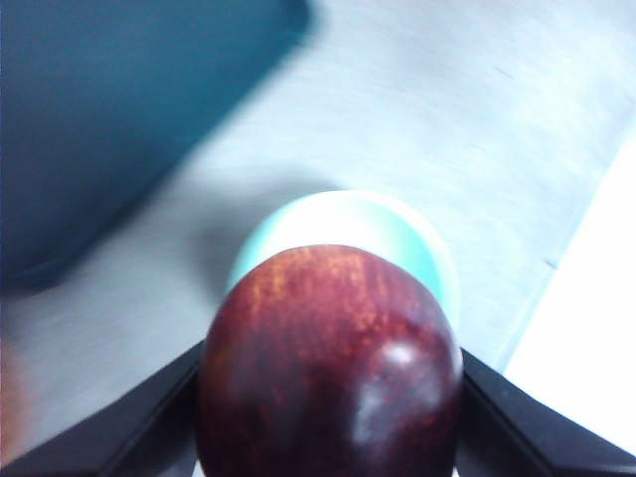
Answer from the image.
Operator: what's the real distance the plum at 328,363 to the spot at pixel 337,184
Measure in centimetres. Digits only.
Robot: 23.5
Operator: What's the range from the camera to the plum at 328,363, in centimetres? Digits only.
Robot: 8.2
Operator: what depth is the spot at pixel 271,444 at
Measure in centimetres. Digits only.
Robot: 8.3
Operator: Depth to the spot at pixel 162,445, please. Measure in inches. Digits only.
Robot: 3.5
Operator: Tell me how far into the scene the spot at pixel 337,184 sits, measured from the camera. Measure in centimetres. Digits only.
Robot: 30.9
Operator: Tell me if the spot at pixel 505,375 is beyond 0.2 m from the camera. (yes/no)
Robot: yes
